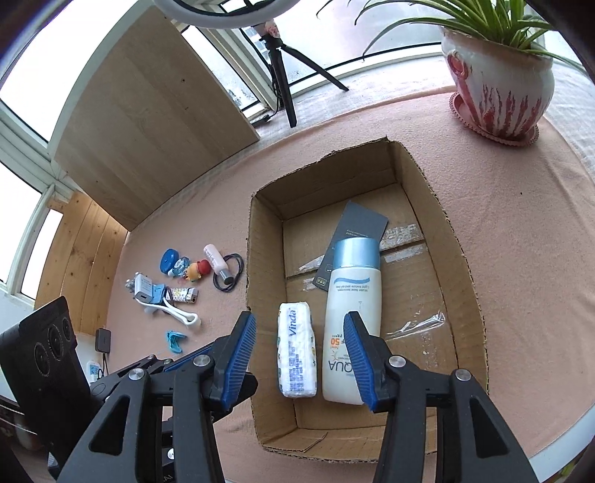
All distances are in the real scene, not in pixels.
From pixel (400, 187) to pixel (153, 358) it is 30cm.
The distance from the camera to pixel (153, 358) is 16cm.
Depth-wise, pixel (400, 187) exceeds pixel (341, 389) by 7cm.
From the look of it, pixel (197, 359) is 8cm from the camera.
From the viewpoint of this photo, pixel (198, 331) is 29cm away.
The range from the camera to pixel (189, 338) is 30cm.
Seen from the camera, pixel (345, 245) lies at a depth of 20cm.
